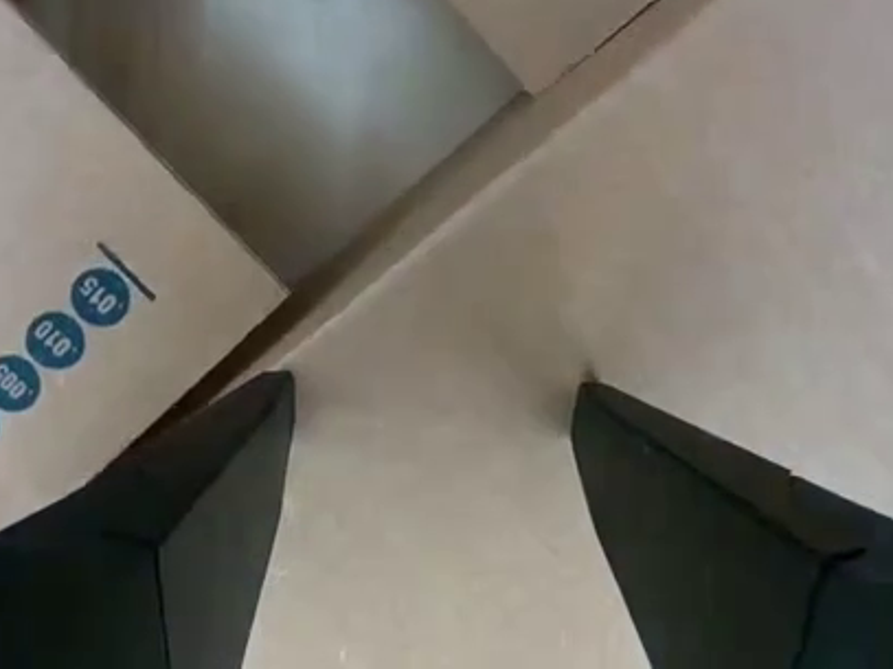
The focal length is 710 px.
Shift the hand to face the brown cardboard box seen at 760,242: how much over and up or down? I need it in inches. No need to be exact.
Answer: right by 2; up by 1
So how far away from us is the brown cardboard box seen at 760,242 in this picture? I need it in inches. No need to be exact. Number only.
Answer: 4
